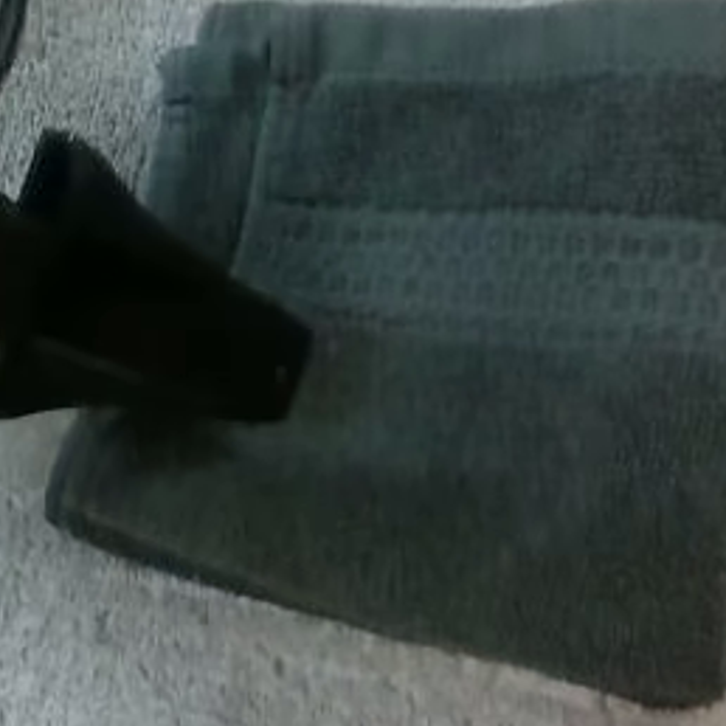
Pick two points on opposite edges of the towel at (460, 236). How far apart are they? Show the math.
True size ~ 14.8 cm
Edge pixels: (379, 630), (507, 13)
Size in pixels = sqrt((507 - 379)**2 + (630 - 13)**2) = 630 px
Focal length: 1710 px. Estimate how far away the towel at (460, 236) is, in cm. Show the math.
Depth = focal length * true size / size in pixels = 1710 * 14.8 / 630 = 40.2 cm
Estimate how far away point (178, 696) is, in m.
0.40
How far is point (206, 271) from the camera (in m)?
0.34
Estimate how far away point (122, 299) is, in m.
0.33
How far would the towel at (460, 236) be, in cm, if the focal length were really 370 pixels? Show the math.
Depth = focal length * true size / size in pixels = 370 * 14.8 / 630 = 8.7 cm
